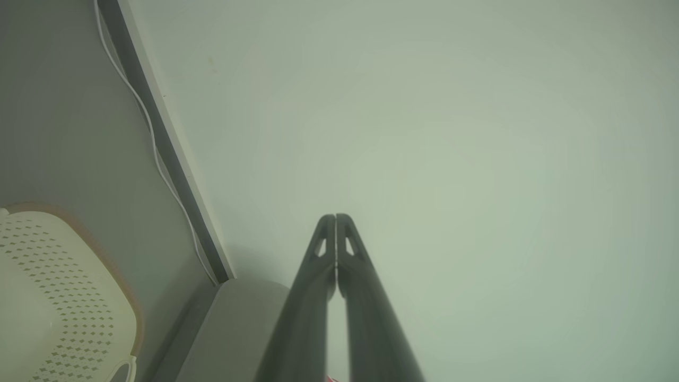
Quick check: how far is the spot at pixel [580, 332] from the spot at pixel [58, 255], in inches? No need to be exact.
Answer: 60in
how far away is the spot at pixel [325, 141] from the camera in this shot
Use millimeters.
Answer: 652mm
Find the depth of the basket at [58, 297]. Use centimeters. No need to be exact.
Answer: 38cm
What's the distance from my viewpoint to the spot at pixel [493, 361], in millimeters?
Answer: 1106mm
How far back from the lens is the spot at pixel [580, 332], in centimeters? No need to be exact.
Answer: 95cm
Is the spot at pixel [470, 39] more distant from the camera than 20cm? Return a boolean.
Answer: true
